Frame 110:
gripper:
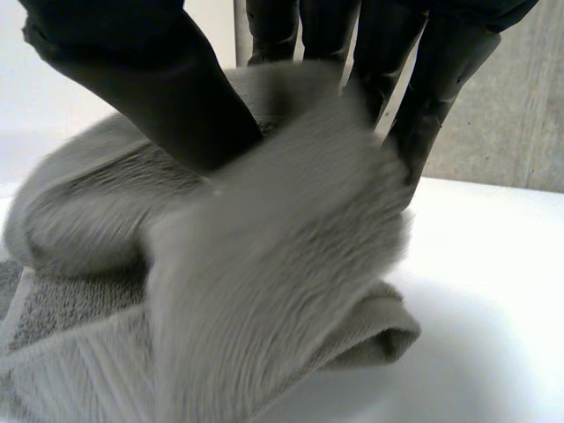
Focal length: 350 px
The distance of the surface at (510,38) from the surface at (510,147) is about 144 mm.
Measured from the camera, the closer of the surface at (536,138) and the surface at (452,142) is the surface at (536,138).
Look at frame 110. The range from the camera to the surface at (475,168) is 518 mm.
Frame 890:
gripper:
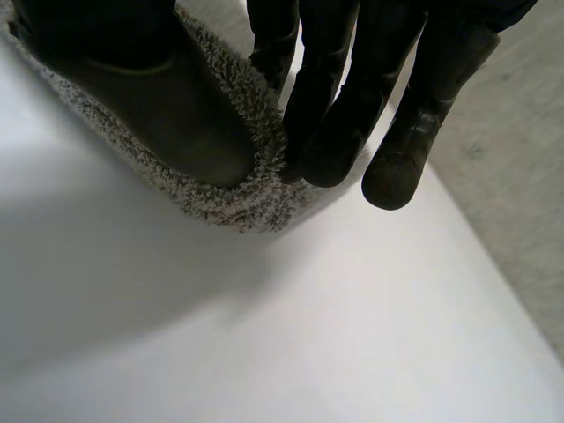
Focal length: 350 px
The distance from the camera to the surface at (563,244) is 533 mm.
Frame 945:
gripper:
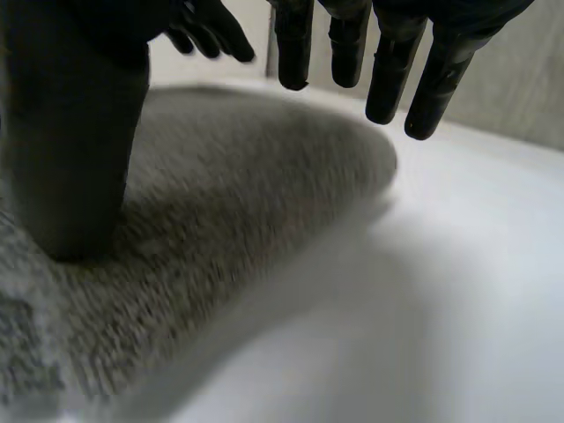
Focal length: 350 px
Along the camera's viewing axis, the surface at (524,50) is 505 mm out.
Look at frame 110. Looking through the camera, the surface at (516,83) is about 463 mm away.
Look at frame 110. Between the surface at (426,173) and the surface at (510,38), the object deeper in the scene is the surface at (426,173).
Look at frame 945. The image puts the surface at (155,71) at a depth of 692 mm.
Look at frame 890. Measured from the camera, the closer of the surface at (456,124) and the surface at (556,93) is the surface at (556,93).
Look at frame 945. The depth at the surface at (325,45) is 749 mm.
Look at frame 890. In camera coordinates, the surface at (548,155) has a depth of 530 mm.
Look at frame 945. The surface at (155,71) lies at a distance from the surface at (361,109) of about 414 mm.
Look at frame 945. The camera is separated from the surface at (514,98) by 528 mm.
